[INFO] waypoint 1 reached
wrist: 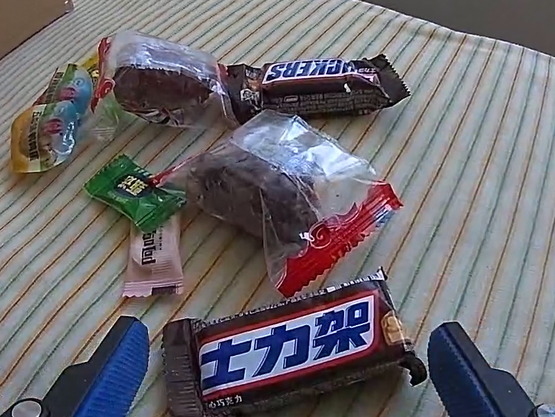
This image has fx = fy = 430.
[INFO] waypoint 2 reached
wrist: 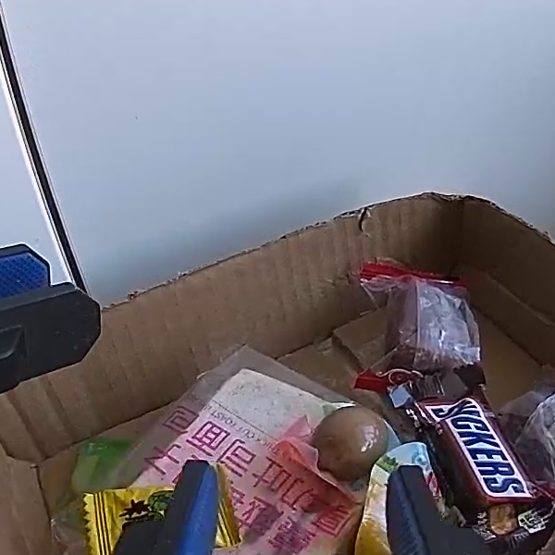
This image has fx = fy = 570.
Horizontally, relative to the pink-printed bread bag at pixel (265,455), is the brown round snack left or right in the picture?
right
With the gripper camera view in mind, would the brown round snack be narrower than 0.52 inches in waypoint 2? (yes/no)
no
